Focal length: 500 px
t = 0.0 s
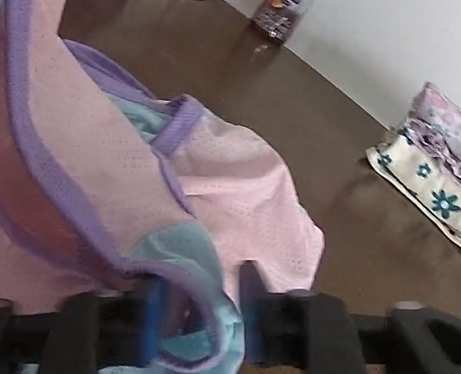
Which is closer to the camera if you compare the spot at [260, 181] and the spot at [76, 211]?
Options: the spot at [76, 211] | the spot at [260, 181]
the spot at [76, 211]
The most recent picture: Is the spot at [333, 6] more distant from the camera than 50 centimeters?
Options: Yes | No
Yes
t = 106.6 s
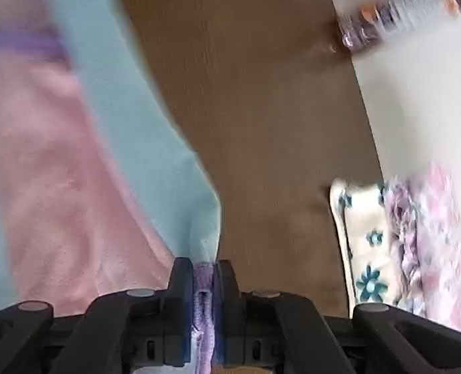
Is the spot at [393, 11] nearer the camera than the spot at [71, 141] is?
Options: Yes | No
No
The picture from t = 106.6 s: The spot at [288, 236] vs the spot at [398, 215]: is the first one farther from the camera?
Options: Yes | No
No
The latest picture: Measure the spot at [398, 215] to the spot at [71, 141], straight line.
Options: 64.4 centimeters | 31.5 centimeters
31.5 centimeters
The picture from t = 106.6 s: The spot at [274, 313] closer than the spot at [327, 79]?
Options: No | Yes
Yes
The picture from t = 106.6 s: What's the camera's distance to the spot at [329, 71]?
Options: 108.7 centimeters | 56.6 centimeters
56.6 centimeters
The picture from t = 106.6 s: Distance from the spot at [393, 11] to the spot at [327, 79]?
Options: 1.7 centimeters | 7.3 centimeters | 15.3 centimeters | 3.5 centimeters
15.3 centimeters
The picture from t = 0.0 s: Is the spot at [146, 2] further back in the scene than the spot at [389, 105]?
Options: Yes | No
No
